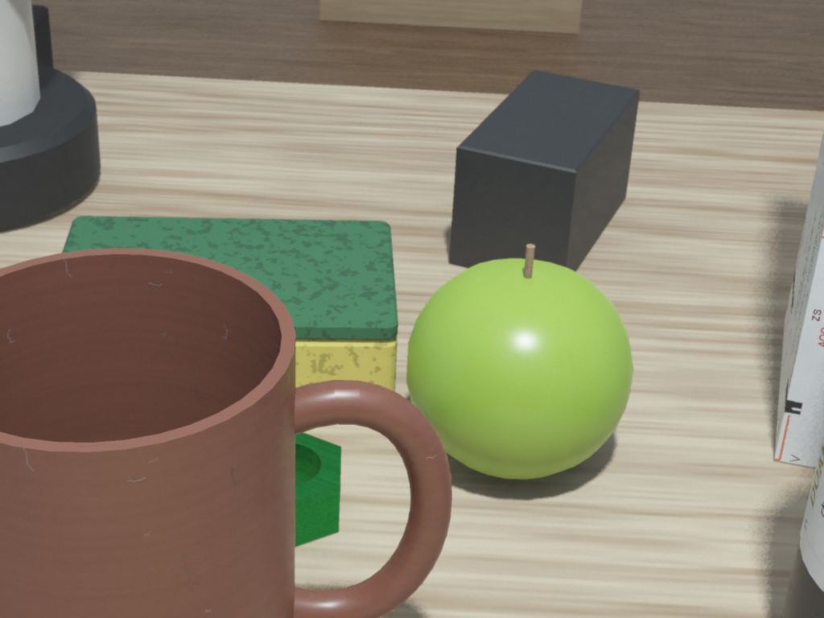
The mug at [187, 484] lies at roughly 28 cm from the camera.
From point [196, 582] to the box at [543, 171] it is 26 cm.
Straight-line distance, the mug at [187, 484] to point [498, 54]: 242 cm.
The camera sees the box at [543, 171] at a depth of 52 cm.
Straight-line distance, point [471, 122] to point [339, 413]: 38 cm.
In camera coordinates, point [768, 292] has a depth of 54 cm.
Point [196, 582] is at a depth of 29 cm.
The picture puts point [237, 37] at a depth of 266 cm.
